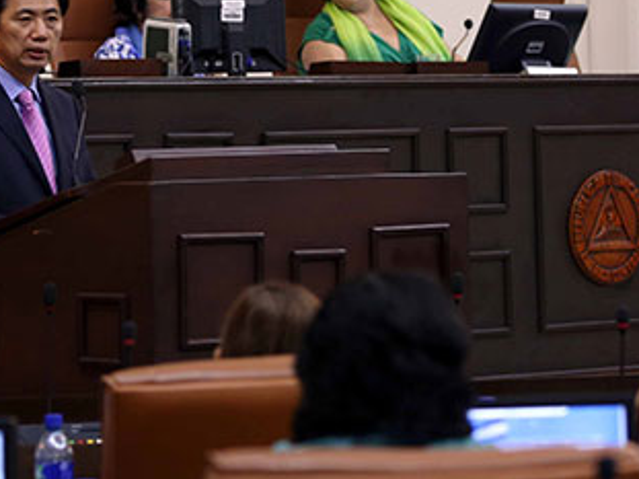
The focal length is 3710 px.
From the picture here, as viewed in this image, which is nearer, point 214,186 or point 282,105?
point 214,186

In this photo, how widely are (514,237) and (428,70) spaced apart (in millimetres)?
801

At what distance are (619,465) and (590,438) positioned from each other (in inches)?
54.1

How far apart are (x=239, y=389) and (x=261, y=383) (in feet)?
0.10

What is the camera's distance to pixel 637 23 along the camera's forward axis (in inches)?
820

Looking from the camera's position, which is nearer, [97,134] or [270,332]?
[270,332]

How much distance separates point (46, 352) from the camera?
8.54m

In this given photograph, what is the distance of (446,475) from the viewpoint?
3.28m

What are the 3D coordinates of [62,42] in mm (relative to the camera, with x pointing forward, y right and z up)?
(14287, -991, 761)

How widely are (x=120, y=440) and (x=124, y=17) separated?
9.69 metres

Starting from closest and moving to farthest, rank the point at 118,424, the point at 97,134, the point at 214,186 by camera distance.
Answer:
the point at 118,424 < the point at 214,186 < the point at 97,134

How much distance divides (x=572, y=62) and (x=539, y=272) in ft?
10.7

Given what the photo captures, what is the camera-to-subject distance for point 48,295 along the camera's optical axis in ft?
24.2

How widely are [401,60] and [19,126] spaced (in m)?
4.70

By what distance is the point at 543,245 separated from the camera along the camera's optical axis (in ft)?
39.4

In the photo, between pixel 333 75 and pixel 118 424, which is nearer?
pixel 118 424

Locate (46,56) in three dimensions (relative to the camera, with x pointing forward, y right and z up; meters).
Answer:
(9.26, -0.68, 0.46)

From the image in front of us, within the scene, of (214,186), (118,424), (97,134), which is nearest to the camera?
(118,424)

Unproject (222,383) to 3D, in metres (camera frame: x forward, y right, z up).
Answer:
(4.51, -0.12, -0.17)

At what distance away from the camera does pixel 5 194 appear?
920 cm

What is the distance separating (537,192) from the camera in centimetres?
1207

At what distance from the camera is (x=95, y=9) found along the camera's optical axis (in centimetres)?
1436

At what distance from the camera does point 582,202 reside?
12.2 meters
